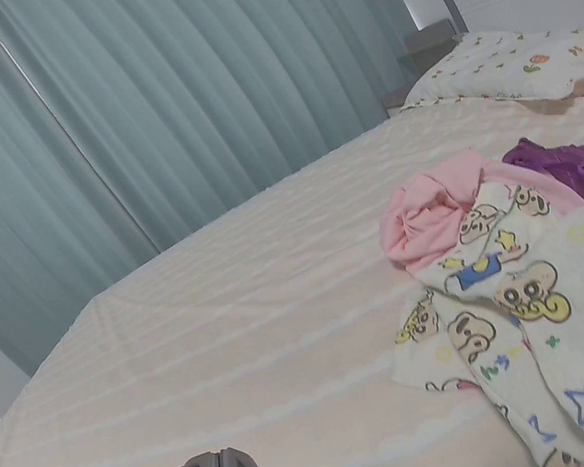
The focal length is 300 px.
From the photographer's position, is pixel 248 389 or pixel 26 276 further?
pixel 26 276

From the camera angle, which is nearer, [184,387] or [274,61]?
[184,387]

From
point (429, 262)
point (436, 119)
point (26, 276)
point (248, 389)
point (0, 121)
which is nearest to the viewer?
point (248, 389)

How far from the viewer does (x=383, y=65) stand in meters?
1.437

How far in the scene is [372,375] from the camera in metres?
0.241

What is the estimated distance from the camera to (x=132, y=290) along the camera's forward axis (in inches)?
35.14

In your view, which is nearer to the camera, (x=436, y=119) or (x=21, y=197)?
(x=436, y=119)

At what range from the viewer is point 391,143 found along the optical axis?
82.6cm

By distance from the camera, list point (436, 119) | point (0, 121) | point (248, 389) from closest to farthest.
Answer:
point (248, 389), point (436, 119), point (0, 121)

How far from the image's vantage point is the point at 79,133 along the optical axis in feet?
3.959

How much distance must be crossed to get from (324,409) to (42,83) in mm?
1747

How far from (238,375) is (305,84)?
1.382 metres

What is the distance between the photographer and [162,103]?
4.160 ft

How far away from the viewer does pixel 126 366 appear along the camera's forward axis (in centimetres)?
44.2

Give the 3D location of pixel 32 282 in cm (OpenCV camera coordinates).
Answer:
(-159.9, 23.2, 138.0)

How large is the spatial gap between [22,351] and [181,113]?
207.0 cm

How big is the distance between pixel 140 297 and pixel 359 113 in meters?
1.304

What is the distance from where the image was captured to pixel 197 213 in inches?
56.77

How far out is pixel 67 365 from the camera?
600 millimetres

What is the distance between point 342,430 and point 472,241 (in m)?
0.196

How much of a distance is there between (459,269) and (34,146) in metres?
1.782

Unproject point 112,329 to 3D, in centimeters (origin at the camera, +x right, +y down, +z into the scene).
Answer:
(-46.3, 24.0, 64.9)

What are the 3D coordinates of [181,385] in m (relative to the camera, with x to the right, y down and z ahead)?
(-0.139, 0.196, 0.333)
